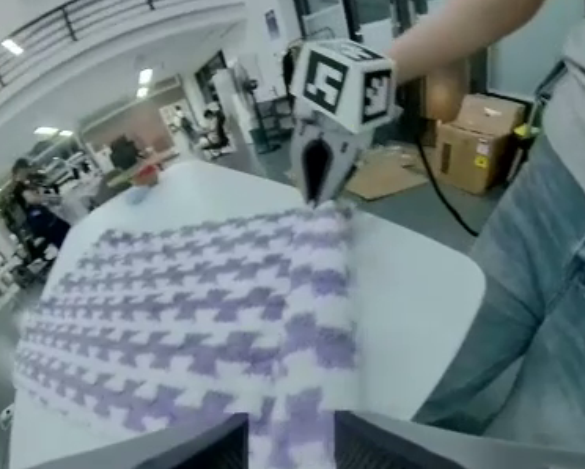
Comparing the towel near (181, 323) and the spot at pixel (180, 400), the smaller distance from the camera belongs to the spot at pixel (180, 400).
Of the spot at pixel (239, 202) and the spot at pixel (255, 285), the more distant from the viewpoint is the spot at pixel (239, 202).
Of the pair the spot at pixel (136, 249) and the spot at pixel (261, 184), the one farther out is the spot at pixel (261, 184).
